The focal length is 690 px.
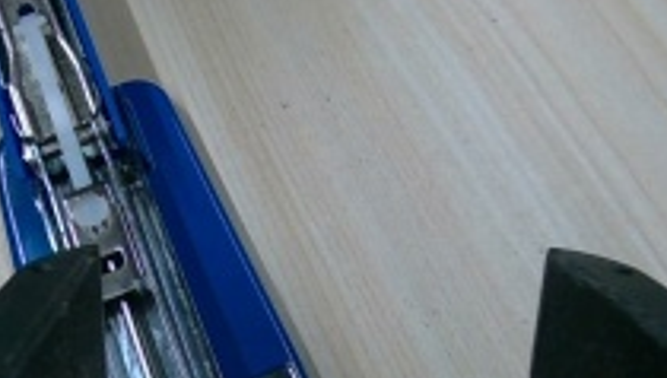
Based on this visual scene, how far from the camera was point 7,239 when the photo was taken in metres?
0.170

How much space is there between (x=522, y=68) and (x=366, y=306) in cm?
7.7

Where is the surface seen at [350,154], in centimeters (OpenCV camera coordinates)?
(0.4, -0.9, 17.9)

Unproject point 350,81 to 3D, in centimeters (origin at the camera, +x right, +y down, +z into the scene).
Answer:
(0.4, -2.8, 18.9)

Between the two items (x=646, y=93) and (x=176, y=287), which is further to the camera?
(x=646, y=93)

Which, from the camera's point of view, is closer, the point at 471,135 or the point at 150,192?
the point at 150,192

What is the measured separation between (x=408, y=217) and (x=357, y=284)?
2.1 cm

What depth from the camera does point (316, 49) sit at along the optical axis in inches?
7.60

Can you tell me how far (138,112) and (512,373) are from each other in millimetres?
109

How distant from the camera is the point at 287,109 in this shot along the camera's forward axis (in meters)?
0.185

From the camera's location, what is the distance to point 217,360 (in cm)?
14.3

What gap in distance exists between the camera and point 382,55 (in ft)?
0.630

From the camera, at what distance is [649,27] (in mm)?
195

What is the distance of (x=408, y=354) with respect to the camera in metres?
0.158

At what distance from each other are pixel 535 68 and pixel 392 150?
44mm

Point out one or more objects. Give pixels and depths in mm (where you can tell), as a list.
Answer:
- white plastic pusher (55, 93): 153 mm
- stapler (112, 347)

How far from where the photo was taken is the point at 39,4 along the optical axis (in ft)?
0.528

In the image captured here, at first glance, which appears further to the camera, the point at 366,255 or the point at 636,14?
the point at 636,14
